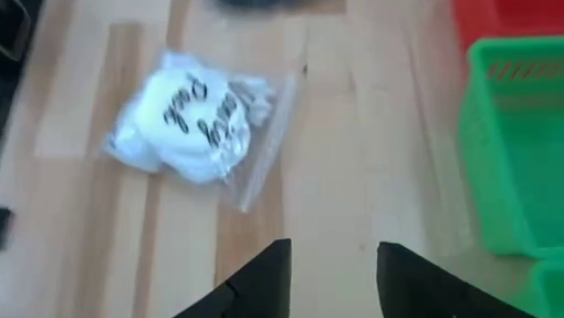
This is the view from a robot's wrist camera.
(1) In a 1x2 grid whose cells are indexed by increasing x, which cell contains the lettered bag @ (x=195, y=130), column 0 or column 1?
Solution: column 0
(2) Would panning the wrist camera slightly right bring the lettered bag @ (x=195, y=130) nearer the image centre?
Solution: no
